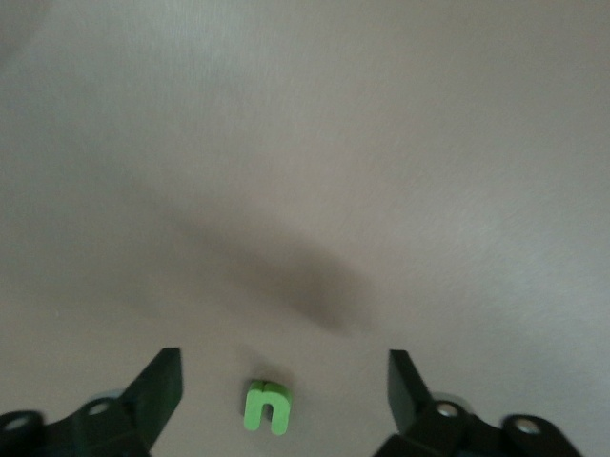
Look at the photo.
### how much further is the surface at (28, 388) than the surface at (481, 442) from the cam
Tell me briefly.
That's about 10.3 cm.

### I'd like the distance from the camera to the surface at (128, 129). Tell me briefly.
About 17.8 cm.

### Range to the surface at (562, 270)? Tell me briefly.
I'd estimate 17.8 cm.

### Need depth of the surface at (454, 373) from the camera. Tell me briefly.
The surface at (454, 373) sits about 19.0 cm away.

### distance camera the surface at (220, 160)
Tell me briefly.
Close to 17.8 cm.

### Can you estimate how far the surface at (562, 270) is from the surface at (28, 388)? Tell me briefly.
Estimated: 28.8 cm.

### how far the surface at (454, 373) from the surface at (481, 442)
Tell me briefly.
Close to 9.6 cm.

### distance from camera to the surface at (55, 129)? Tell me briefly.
The depth is 18.0 cm.

